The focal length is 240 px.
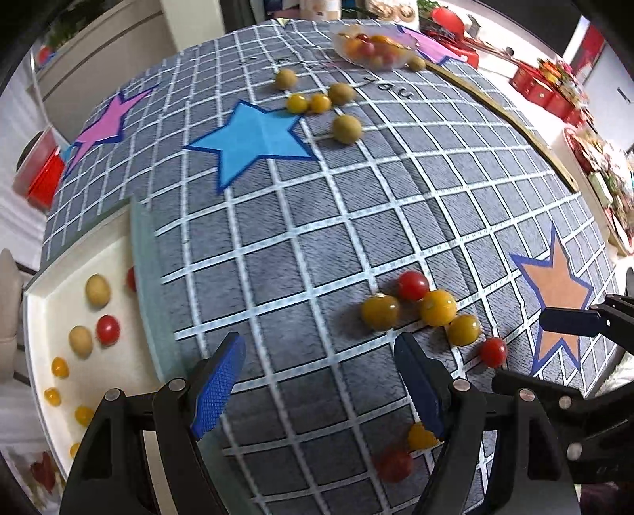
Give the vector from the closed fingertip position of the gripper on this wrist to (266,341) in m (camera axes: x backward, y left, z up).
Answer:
(-0.013, 0.033, -0.009)

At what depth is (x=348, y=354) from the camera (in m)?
0.142

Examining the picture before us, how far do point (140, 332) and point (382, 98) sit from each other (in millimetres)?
320

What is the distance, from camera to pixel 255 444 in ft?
0.403

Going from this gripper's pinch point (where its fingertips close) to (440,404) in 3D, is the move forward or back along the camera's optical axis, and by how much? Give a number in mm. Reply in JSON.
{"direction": "back", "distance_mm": 66}

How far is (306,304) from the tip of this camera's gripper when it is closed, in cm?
2.6

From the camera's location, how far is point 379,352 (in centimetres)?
14.2

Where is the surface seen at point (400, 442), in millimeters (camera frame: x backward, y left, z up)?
(-123, -52, -111)

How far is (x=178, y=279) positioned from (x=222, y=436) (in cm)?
11.3

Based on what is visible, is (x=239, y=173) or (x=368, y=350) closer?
(x=368, y=350)

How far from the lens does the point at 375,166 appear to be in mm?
185

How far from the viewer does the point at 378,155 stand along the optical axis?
0.188 metres

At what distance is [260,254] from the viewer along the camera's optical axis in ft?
0.530

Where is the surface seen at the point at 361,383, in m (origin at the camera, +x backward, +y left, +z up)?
(-0.136, -0.025, -0.069)

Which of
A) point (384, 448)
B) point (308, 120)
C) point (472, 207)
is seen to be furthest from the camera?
point (308, 120)

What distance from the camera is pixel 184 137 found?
7.94 inches

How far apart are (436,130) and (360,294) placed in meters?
0.192

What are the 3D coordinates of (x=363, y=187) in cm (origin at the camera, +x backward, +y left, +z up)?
(-17.7, -3.4, 6.3)

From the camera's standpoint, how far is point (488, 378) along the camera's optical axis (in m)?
0.133

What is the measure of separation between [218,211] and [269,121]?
109mm

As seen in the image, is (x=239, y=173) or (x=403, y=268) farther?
(x=239, y=173)

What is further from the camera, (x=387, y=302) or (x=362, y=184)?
(x=362, y=184)

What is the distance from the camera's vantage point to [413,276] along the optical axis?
0.142 m

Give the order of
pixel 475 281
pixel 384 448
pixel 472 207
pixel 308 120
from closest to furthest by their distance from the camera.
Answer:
pixel 384 448 → pixel 475 281 → pixel 472 207 → pixel 308 120

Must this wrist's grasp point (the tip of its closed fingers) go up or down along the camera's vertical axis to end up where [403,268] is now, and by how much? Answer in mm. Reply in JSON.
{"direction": "up", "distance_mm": 36}

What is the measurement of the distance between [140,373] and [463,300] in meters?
0.238

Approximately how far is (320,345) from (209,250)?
101mm
